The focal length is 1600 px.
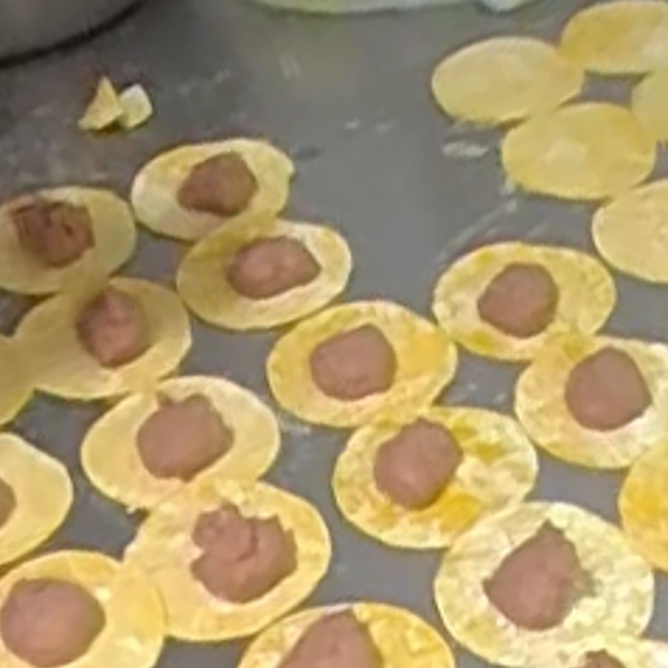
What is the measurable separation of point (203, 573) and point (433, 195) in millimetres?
286

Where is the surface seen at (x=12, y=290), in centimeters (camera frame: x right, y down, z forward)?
(-15.5, -2.0, 79.1)

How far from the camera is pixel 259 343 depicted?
751 millimetres

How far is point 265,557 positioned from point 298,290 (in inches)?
6.81

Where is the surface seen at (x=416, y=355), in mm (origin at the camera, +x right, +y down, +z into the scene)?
(38, 10, 728)

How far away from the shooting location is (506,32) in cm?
92.7

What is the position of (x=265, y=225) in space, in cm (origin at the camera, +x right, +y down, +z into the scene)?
(-3.3, -5.2, 78.7)

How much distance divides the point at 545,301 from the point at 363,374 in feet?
0.31

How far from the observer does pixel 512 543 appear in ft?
2.10

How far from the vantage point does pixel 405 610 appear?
0.62 metres

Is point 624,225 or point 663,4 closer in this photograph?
point 624,225

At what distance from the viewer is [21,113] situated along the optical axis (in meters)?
0.91

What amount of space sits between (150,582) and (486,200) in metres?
0.30

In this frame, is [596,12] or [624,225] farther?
[596,12]

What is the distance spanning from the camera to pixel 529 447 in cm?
68.0

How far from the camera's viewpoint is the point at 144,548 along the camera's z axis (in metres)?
0.65

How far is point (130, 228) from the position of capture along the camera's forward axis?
81.6 cm

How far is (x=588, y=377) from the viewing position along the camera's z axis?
0.70m

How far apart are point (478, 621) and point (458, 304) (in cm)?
18.3

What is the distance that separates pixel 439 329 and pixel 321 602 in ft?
0.54
